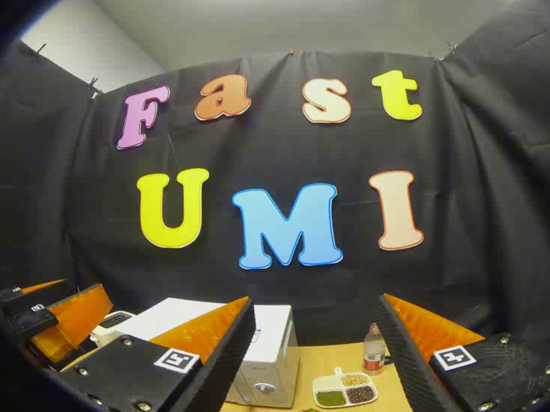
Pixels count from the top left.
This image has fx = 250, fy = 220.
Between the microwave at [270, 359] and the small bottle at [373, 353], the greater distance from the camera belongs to the small bottle.
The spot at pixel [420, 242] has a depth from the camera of 692 mm.
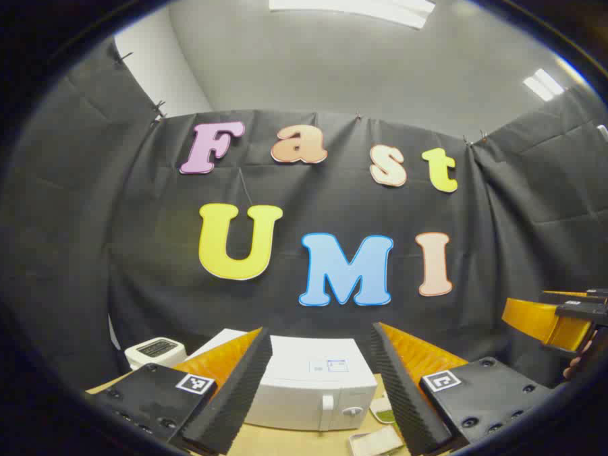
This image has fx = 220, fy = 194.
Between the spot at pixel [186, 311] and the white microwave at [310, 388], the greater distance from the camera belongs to the spot at pixel [186, 311].
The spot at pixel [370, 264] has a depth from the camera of 831 mm.
